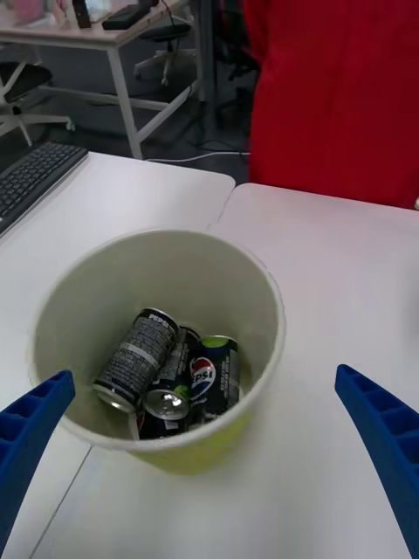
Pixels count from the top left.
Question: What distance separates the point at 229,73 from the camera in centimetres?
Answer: Approx. 277.7cm.

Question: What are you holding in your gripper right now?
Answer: Nothing

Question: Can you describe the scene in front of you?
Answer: A round, pale bin with several drink cans inside stands on a white table, between my two blue gripper fingers. A black keyboard lies on the table to the left, and something red hangs at the back right. Further back there are another desk and some office chairs.

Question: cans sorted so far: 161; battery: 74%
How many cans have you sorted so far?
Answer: I have sorted 161 cans so far.

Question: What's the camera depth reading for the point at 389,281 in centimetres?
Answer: Approx. 56.0cm.

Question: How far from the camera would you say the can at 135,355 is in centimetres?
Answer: Approx. 35.6cm.

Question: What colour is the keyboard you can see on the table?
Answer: The keyboard is black.

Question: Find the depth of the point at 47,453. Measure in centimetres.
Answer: Approx. 43.2cm.

